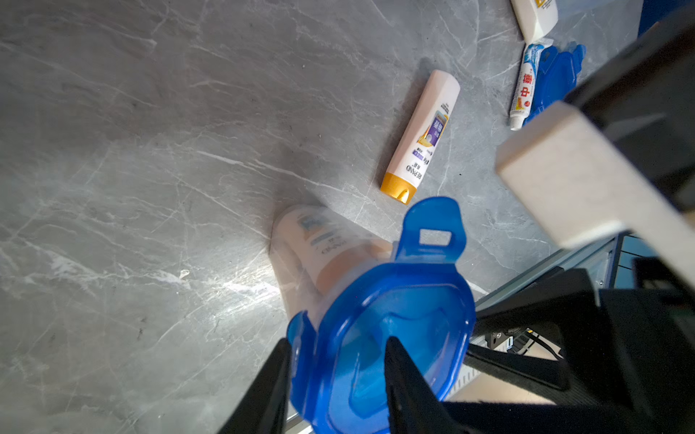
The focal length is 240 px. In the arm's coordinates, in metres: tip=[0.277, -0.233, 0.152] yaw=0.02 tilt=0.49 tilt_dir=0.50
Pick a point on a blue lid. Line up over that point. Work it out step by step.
Blue lid: pixel (395, 319)
Spot straight below the gripper: (340, 350)
Offset right in the image ≈ 0.022 m
Offset up in the image ≈ 0.009 m
Image right, in the arm's axes = (cos(yaw), sin(yaw)) = (cos(0.02), sin(0.02)) = (1.000, 0.020)
Image up, in the arm's axes = (-sin(yaw), cos(yaw)) = (-0.020, 1.000)
Move = offset right × image right + offset up × image up = 0.022 × (1.000, 0.020) + 0.009 × (-0.020, 1.000) = (0.022, 0.009) m
New position = tip + move = (0.277, -0.233) + (0.022, 0.009) = (0.299, -0.224) m
Length of the move = √(0.022² + 0.009²) = 0.024 m
Lined up already (within 0.02 m)? 0.024 ≥ 0.02, so no
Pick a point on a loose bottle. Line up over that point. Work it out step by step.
Loose bottle: pixel (421, 131)
Spot straight below the gripper: (340, 350)
Offset right in the image ≈ 0.136 m
Offset up in the image ≈ 0.085 m
Image right, in the arm's axes = (cos(yaw), sin(yaw)) = (cos(0.02), sin(0.02)) = (1.000, 0.020)
Image up, in the arm's axes = (-sin(yaw), cos(yaw)) = (-0.020, 1.000)
Move = offset right × image right + offset up × image up = 0.136 × (1.000, 0.020) + 0.085 × (-0.020, 1.000) = (0.134, 0.088) m
New position = tip + move = (0.277, -0.233) + (0.134, 0.088) = (0.411, -0.145) m
Length of the move = √(0.134² + 0.088²) = 0.160 m
Lined up already (within 0.02 m)? 0.160 ≥ 0.02, so no
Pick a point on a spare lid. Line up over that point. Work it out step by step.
Spare lid: pixel (560, 71)
Spot straight below the gripper: (340, 350)
Offset right in the image ≈ 0.374 m
Offset up in the image ≈ 0.161 m
Image right, in the arm's axes = (cos(yaw), sin(yaw)) = (cos(0.02), sin(0.02)) = (1.000, 0.020)
Image up, in the arm's axes = (-sin(yaw), cos(yaw)) = (-0.020, 1.000)
Move = offset right × image right + offset up × image up = 0.374 × (1.000, 0.020) + 0.161 × (-0.020, 1.000) = (0.371, 0.168) m
New position = tip + move = (0.277, -0.233) + (0.371, 0.168) = (0.648, -0.065) m
Length of the move = √(0.371² + 0.168²) = 0.407 m
Lined up already (within 0.02 m)? 0.407 ≥ 0.02, so no
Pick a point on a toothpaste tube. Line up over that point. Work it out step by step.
Toothpaste tube: pixel (523, 82)
Spot straight below the gripper: (340, 350)
Offset right in the image ≈ 0.302 m
Offset up in the image ≈ 0.142 m
Image right, in the arm's axes = (cos(yaw), sin(yaw)) = (cos(0.02), sin(0.02)) = (1.000, 0.020)
Image up, in the arm's axes = (-sin(yaw), cos(yaw)) = (-0.020, 1.000)
Move = offset right × image right + offset up × image up = 0.302 × (1.000, 0.020) + 0.142 × (-0.020, 1.000) = (0.299, 0.148) m
New position = tip + move = (0.277, -0.233) + (0.299, 0.148) = (0.576, -0.085) m
Length of the move = √(0.299² + 0.148²) = 0.334 m
Lined up already (within 0.02 m)? 0.334 ≥ 0.02, so no
